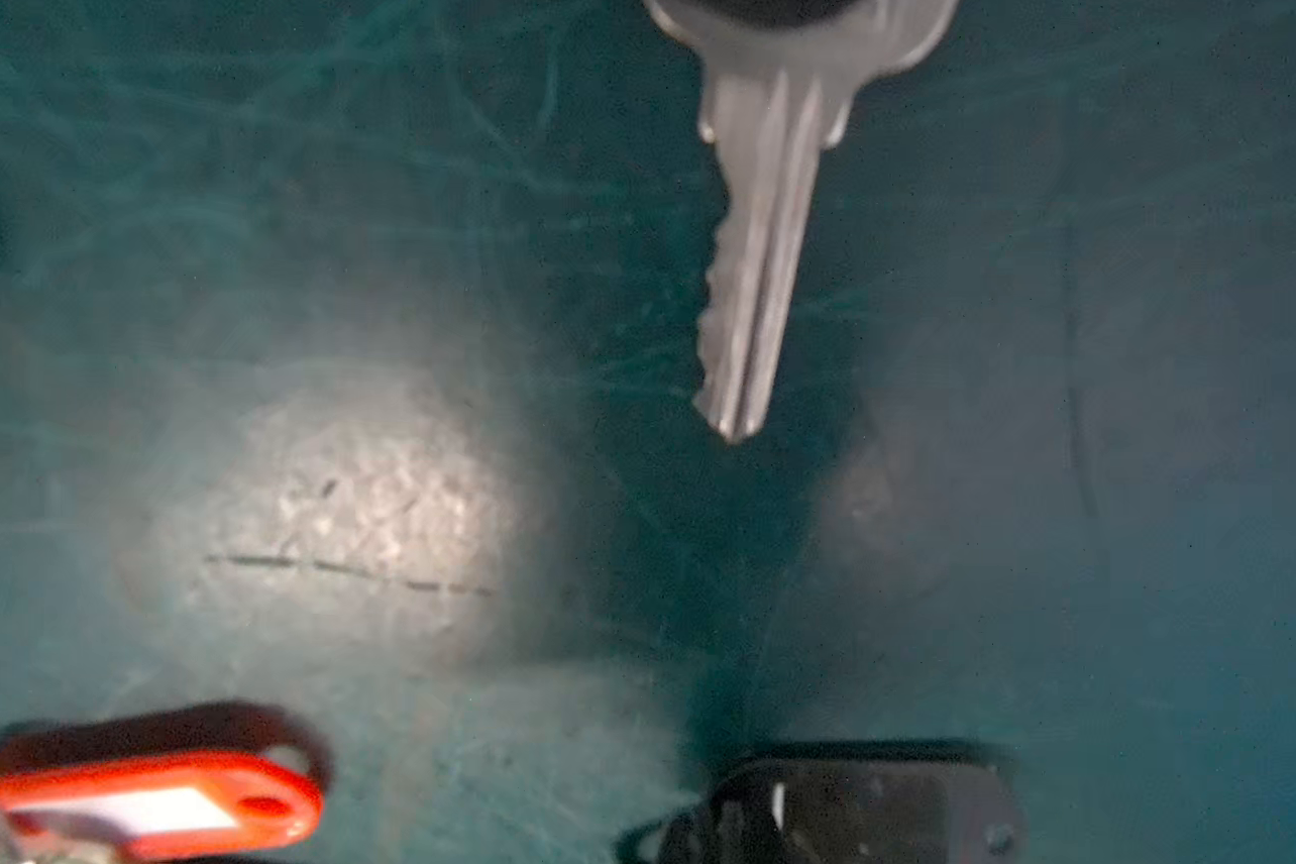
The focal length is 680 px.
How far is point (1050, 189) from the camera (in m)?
0.067
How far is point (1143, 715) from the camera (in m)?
0.102
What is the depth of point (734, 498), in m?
0.081
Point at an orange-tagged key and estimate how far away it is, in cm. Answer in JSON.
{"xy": [176, 804], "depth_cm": 9.1}
